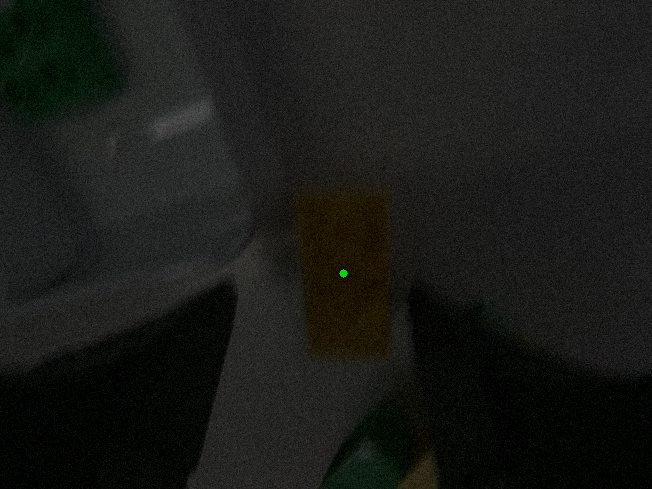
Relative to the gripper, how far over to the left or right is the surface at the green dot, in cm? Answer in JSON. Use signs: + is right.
{"right_cm": 0.9}
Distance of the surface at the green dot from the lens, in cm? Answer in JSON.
{"result_cm": 14.2}
